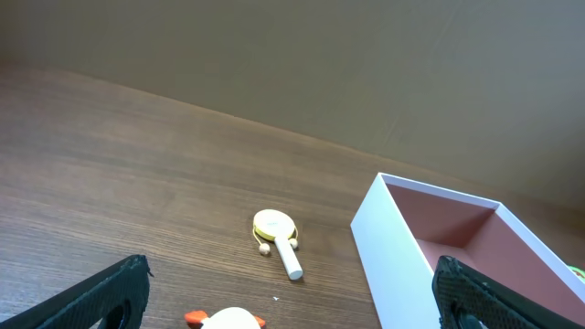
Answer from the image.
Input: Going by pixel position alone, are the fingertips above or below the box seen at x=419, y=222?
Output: Below.
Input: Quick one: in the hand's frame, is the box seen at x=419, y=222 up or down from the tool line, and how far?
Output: 17.7 centimeters down.
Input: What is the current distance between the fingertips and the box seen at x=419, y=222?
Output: 35.7 centimeters.
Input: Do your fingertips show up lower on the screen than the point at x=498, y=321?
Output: No.
